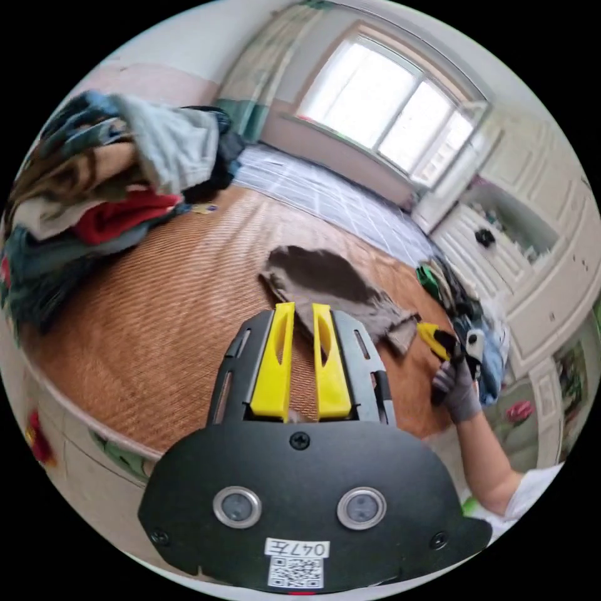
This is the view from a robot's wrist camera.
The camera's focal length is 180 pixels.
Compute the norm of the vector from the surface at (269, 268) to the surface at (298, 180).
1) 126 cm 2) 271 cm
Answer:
2)
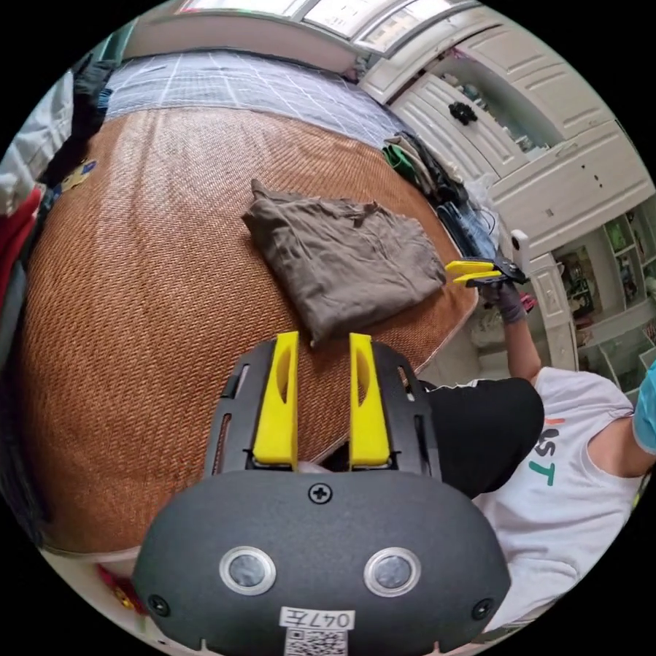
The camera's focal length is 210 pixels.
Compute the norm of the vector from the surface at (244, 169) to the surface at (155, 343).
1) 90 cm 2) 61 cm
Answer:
1)
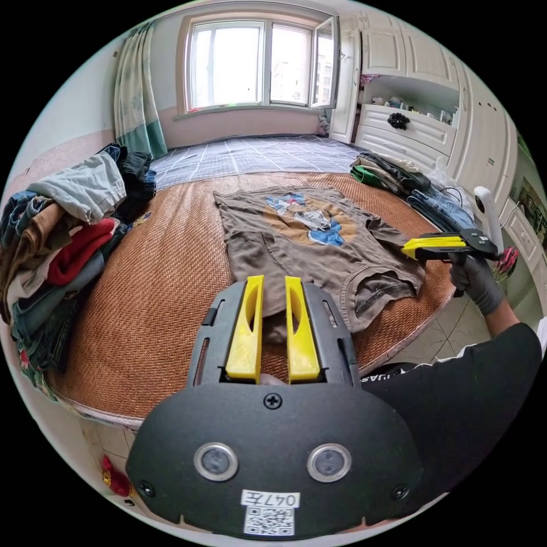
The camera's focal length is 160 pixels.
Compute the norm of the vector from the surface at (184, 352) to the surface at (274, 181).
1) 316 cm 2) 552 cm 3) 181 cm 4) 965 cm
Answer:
3)
